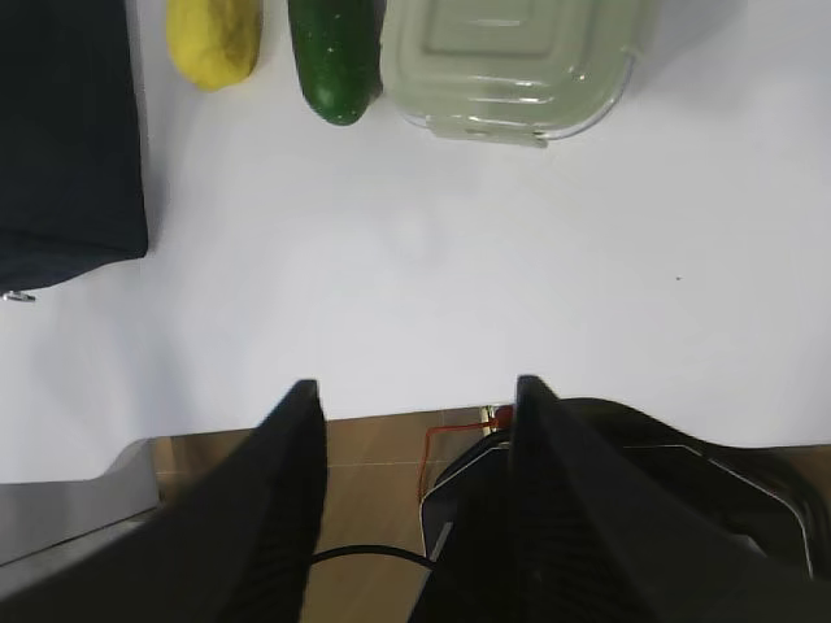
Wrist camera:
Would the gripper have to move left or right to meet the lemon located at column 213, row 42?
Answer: Left!
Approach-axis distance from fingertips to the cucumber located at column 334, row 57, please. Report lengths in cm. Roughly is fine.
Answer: Close to 22 cm.
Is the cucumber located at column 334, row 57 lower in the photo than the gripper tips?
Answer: No.
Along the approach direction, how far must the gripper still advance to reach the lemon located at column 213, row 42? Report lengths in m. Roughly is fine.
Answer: Around 0.28 m forward.
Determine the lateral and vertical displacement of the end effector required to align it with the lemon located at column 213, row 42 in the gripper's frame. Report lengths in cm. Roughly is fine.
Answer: It's 10 cm left and 5 cm up.
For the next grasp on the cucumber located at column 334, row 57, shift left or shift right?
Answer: Left, I think.
